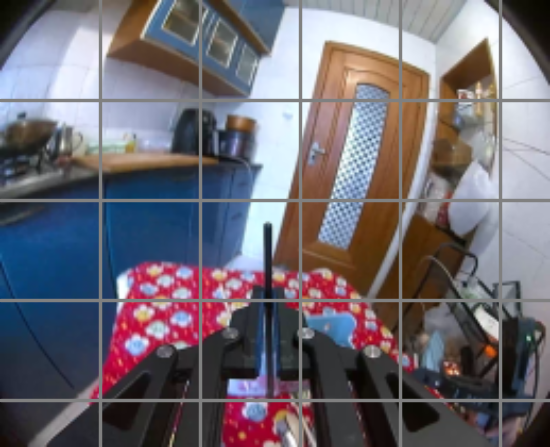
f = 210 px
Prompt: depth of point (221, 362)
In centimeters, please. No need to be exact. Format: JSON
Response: {"answer_cm": 6}

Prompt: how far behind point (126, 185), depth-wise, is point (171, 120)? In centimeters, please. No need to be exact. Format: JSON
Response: {"answer_cm": 61}

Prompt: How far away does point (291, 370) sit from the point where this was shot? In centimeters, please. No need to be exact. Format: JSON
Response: {"answer_cm": 6}

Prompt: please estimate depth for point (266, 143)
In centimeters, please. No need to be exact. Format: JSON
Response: {"answer_cm": 152}

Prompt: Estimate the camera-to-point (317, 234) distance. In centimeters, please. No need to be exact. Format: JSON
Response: {"answer_cm": 163}

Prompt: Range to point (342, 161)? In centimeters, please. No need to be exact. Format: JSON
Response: {"answer_cm": 141}

